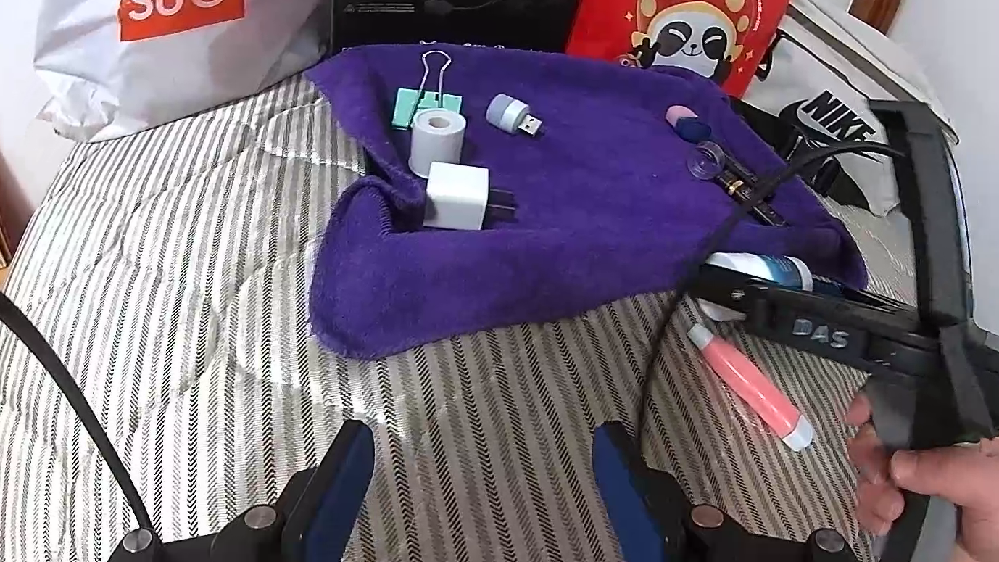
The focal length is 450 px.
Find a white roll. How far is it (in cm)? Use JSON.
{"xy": [436, 142], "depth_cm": 22.1}
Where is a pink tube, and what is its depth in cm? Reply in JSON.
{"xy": [751, 387], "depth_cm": 18.5}
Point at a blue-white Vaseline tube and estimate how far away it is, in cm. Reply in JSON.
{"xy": [772, 267], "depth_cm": 20.2}
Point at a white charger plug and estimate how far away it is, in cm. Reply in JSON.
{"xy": [454, 195], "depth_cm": 19.8}
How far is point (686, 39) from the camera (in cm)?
33.2
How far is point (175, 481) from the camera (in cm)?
12.8
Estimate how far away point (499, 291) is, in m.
0.18
